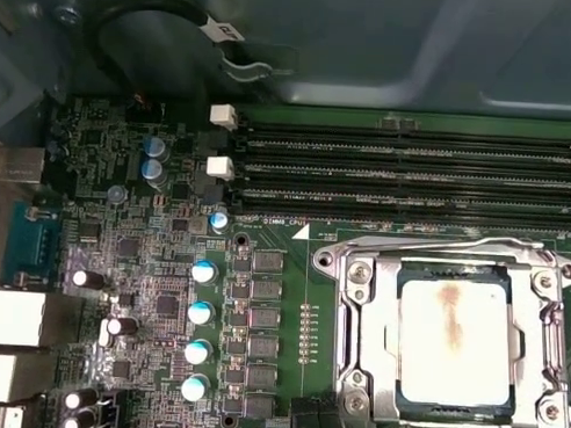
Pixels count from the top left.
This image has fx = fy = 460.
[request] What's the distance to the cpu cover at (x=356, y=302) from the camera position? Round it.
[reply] 7 in
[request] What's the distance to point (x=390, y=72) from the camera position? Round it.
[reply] 7 in
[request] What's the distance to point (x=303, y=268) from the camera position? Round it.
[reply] 7 in
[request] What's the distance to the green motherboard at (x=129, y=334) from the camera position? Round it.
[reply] 7 in
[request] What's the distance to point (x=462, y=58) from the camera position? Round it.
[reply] 6 in
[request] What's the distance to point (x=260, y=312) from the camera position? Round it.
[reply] 6 in
